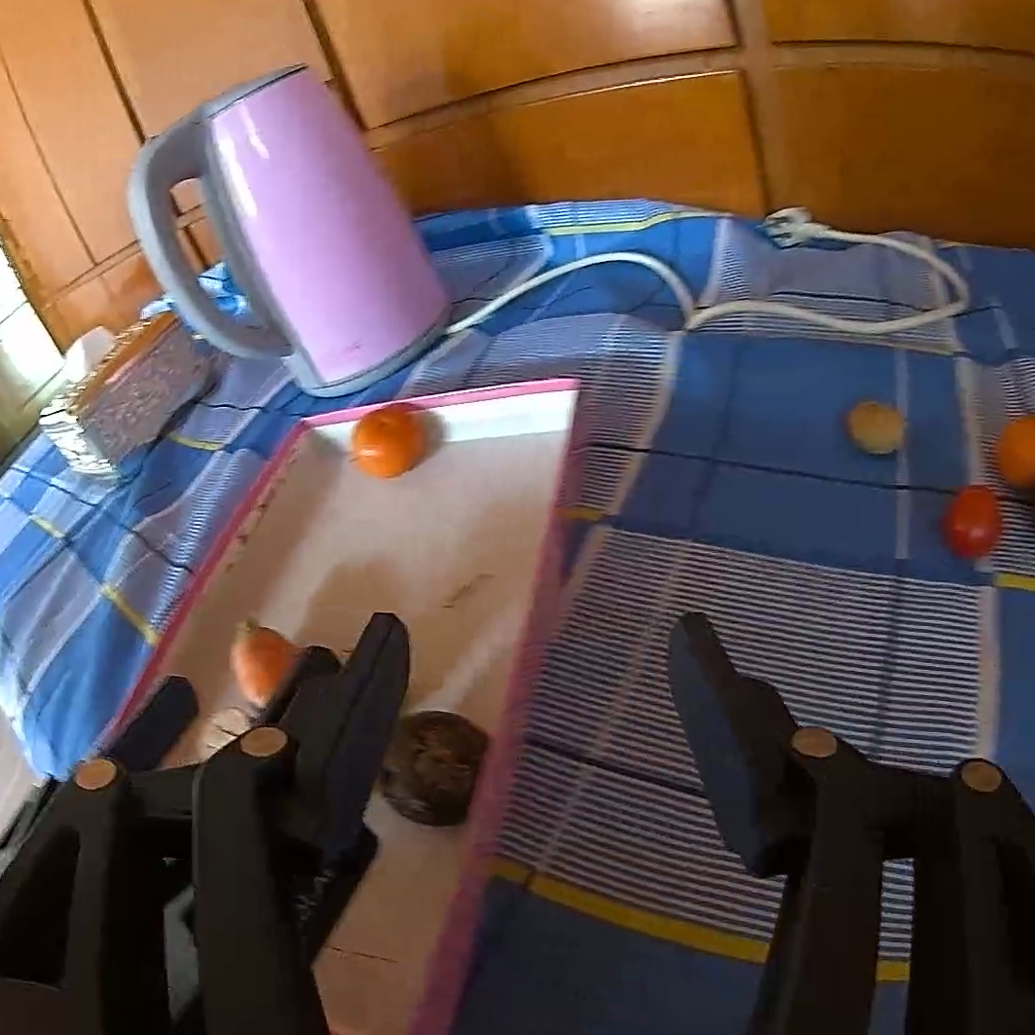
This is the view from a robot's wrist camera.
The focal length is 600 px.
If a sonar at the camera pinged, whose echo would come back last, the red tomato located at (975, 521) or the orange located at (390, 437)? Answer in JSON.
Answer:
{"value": "the orange"}
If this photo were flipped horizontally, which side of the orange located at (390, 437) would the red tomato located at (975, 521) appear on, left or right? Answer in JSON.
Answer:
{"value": "left"}
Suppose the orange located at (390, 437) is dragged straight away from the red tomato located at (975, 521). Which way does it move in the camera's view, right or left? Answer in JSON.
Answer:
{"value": "left"}
